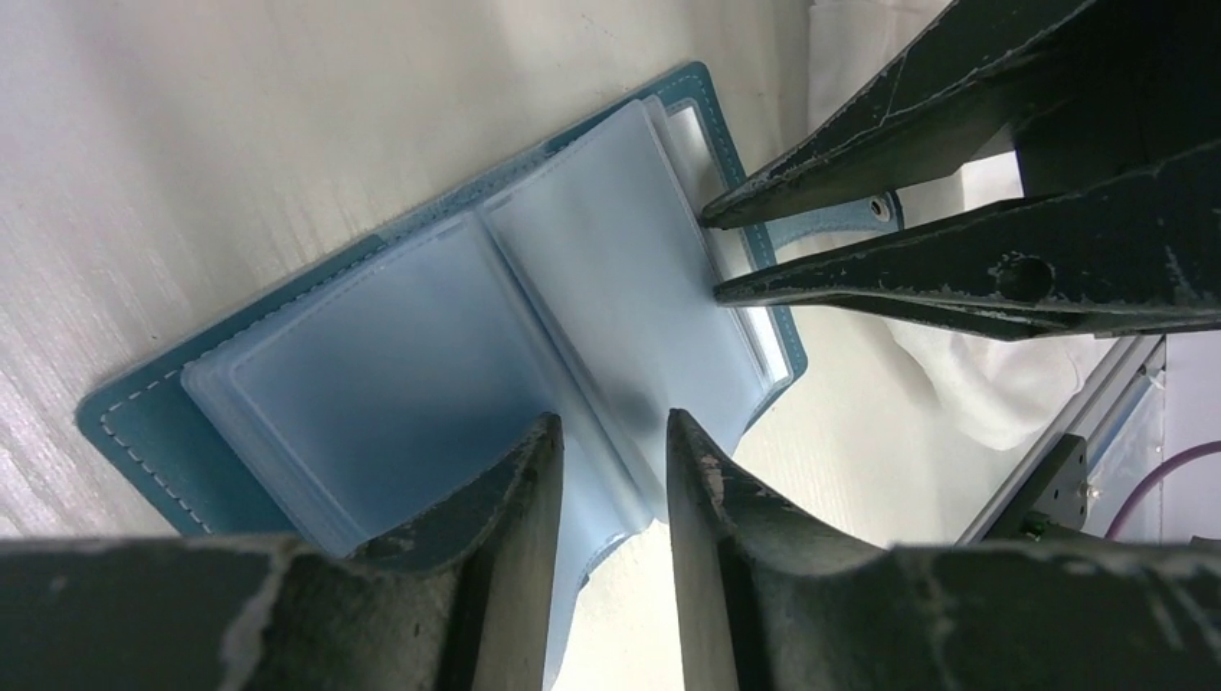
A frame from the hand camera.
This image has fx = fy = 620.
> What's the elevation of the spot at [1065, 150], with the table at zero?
8.2 cm
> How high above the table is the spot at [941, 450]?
0.0 cm
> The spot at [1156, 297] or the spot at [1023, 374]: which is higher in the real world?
the spot at [1156, 297]
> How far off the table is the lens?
13.2 cm
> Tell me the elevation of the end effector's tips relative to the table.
1.5 cm
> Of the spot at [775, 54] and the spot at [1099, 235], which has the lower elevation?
the spot at [775, 54]
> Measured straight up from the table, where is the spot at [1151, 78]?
9.9 cm
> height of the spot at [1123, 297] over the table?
10.5 cm
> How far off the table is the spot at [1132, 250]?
10.5 cm
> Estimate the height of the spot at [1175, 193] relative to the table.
11.0 cm
